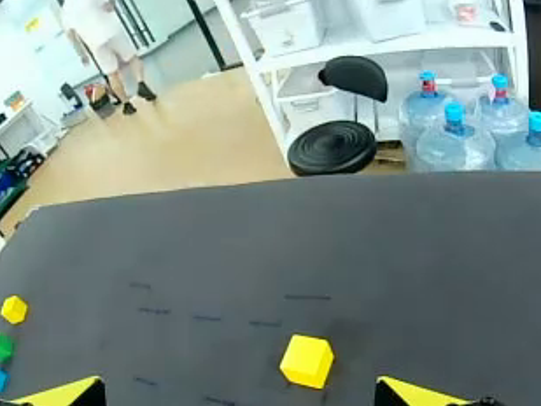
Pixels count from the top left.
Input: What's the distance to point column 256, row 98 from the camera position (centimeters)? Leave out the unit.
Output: 291
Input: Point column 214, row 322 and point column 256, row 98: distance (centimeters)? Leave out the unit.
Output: 274
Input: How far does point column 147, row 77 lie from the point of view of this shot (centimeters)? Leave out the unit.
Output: 407
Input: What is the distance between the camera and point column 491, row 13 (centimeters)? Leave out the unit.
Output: 128
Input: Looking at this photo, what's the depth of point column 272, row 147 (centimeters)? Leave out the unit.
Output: 220
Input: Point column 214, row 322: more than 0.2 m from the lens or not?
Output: yes
